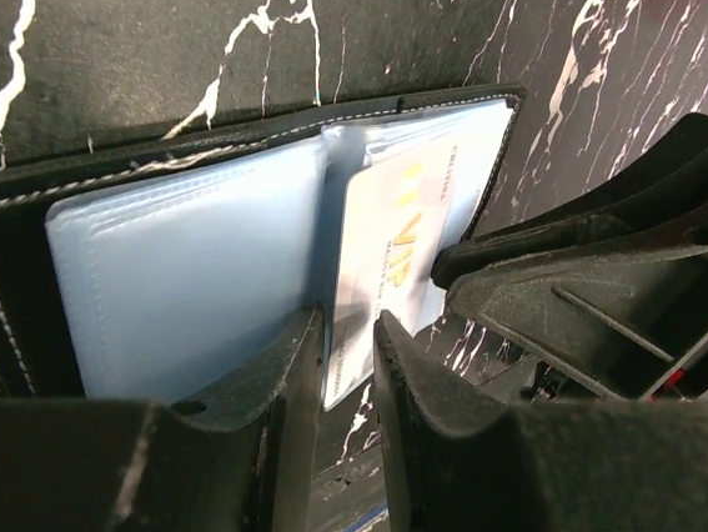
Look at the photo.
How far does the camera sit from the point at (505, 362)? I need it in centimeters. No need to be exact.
34 cm
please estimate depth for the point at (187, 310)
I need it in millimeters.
104 mm
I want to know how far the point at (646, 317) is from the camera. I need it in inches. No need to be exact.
7 in
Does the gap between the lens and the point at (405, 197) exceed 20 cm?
no
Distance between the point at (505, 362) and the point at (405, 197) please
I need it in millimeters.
234 mm
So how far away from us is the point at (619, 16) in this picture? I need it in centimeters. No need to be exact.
21 cm
